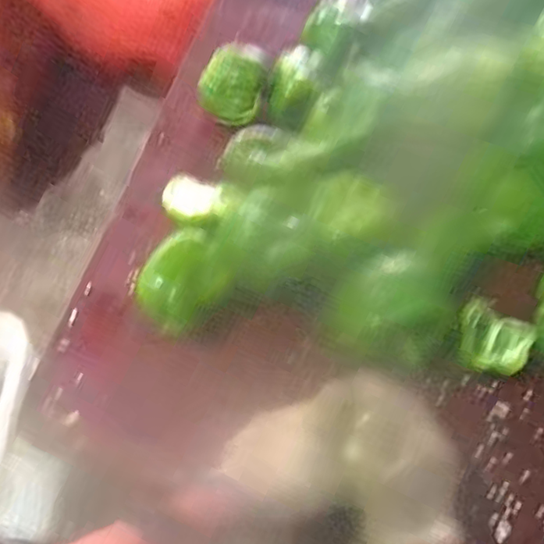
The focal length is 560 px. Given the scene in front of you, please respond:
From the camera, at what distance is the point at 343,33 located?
2.248ft

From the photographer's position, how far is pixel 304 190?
0.554 m

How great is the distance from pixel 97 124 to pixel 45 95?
103mm

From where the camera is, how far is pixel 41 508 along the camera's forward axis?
436mm

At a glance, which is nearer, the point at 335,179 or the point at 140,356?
the point at 140,356

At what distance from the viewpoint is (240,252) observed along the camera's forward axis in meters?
0.511

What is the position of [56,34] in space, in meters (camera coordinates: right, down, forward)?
(-0.373, -0.406, 0.986)

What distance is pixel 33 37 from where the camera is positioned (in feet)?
3.152

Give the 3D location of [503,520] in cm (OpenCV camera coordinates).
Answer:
(19.2, 20.8, 46.4)

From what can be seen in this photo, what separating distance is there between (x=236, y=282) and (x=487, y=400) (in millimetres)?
252

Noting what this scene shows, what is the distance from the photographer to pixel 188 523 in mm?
332

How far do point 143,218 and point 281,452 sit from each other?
29.9 cm

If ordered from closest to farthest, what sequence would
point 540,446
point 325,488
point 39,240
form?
point 325,488 < point 540,446 < point 39,240

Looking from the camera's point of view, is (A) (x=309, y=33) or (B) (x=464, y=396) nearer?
(B) (x=464, y=396)

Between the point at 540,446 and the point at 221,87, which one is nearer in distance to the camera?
the point at 540,446

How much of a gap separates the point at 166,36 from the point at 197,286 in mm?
735

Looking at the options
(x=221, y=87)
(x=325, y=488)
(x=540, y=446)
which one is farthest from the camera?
(x=221, y=87)

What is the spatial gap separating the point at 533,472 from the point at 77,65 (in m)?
0.948

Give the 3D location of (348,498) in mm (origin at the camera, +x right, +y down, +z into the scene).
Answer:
(56, 165, 401)

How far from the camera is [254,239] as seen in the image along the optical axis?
1.685 ft

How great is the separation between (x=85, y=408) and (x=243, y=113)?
0.368m

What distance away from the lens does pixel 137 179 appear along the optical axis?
2.043ft

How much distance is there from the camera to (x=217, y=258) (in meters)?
0.503
